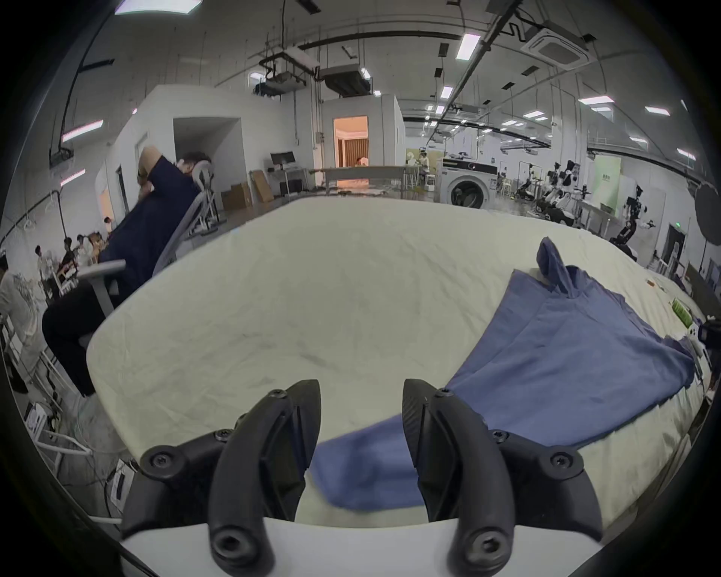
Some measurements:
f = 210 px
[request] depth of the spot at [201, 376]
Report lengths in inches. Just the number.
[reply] 7.3
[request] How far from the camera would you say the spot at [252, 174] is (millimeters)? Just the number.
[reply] 4316
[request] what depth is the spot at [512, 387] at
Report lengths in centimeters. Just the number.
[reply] 17.5
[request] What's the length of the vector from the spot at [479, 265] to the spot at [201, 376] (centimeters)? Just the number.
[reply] 50.7
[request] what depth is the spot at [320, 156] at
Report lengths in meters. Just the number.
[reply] 5.900
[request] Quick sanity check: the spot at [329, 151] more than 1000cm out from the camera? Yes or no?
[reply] No
